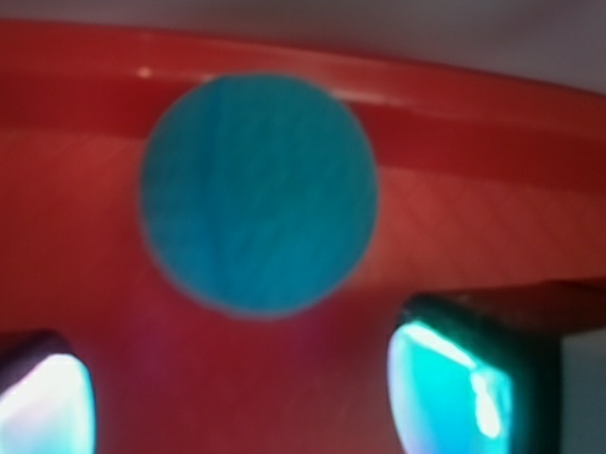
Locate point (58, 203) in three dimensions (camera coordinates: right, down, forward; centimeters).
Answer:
(-5.6, -0.5, 8.8)

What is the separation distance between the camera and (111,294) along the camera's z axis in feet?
0.292

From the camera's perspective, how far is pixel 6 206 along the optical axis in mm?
85

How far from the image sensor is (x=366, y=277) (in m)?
0.101

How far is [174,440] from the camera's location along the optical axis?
0.293 ft

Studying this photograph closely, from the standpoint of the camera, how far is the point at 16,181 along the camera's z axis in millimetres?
86

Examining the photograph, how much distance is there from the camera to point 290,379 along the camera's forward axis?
9.6cm

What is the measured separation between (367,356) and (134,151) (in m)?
0.073

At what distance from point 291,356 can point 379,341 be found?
2.1 cm

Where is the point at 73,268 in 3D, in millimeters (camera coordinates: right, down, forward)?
(-52, 10, 88)

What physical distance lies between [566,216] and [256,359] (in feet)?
0.291

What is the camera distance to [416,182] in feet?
0.346

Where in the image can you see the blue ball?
(260,196)

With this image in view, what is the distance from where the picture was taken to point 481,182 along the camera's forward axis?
109 mm
